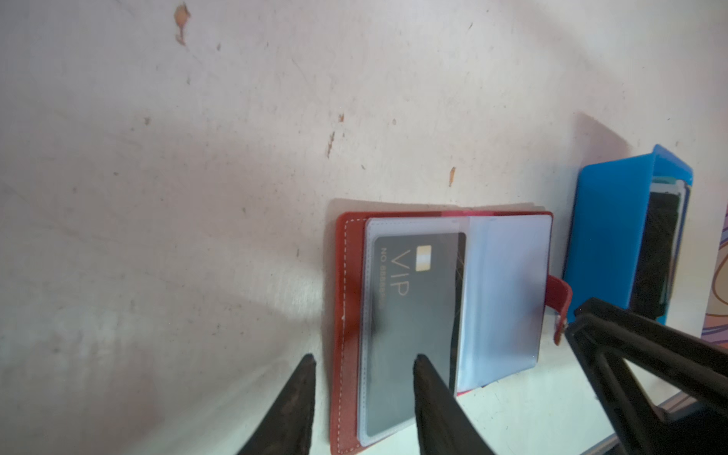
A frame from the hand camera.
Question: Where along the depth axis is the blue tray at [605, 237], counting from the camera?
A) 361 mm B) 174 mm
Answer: B

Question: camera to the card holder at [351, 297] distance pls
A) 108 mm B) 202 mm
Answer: A

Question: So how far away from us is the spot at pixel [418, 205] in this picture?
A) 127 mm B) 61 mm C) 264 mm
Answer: A

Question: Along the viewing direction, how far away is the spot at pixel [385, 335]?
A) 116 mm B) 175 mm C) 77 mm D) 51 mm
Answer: A

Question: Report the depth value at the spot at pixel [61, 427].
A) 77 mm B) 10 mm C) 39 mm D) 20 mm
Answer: A

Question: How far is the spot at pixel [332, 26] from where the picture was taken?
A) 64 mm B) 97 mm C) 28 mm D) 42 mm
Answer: B

